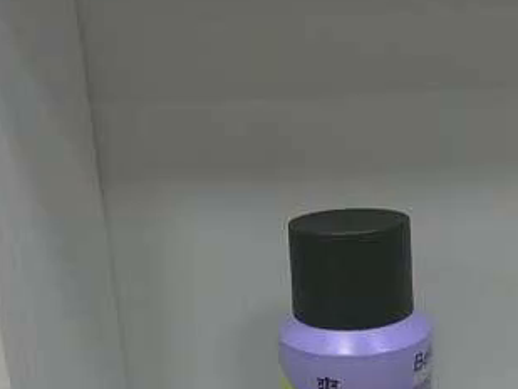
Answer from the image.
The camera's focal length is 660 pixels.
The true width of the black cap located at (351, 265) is 3 cm.
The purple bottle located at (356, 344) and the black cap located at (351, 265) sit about 2 cm from each other.
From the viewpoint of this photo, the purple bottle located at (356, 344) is 17 cm away.
